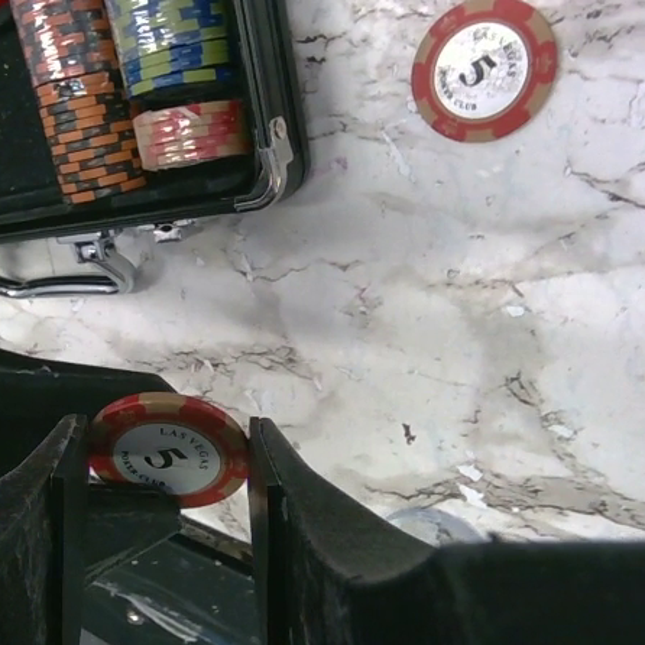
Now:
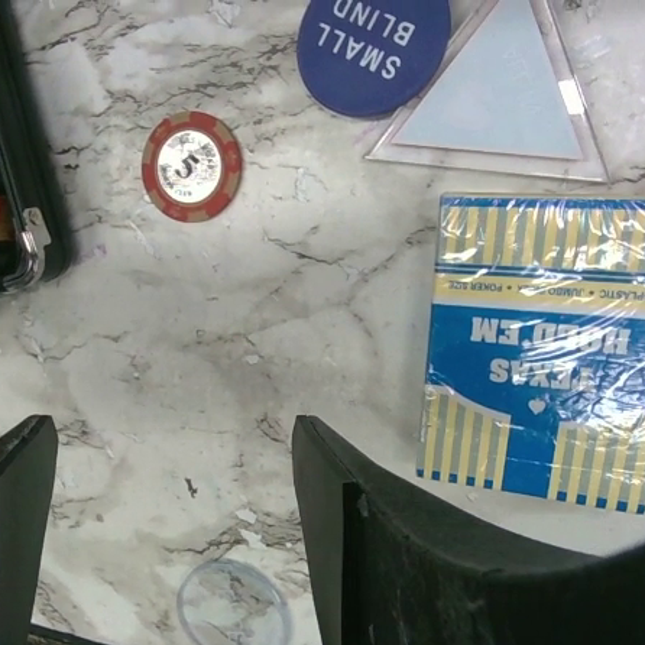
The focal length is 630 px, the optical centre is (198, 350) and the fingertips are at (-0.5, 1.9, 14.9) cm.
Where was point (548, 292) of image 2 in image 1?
out of view
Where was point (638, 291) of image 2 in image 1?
out of view
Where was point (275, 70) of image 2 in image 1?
out of view
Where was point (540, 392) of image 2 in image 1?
out of view
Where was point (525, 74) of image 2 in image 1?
out of view
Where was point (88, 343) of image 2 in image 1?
[310, 268]
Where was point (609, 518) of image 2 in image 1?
out of view
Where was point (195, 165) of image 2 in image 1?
[489, 70]
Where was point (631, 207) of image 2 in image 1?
out of view
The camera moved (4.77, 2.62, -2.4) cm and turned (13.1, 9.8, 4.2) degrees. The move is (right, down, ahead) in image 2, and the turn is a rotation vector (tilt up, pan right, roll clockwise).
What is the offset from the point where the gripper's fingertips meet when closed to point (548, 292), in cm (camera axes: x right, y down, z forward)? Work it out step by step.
In image 1: out of view, so can't triangulate
Depth ≈ 17.7 cm
Right of the camera = (x − centre x) × depth / focal length = (548 − 198) × 17.7 / 630 = 9.8 cm
Down from the camera = (y − centre y) × depth / focal length = (292 − 350) × 17.7 / 630 = -1.6 cm
From the fingertips = (right, down, depth) − fingertips = (9.8, -1.6, 17.7) − (-0.5, 1.9, 14.9) = (10.3, -3.5, 2.8) cm
Would closing now pinch that exact spot? no
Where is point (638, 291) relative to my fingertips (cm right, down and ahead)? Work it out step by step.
In image 1: out of view, so can't triangulate
Depth ≈ 16.8 cm
Right of the camera ≈ 11.9 cm
Down from the camera ≈ -1.6 cm
From the fingertips = (right, down, depth) − fingertips = (11.9, -1.6, 16.8) − (-0.5, 1.9, 14.9) = (12.4, -3.5, 1.9) cm
Would closing now pinch that exact spot? no
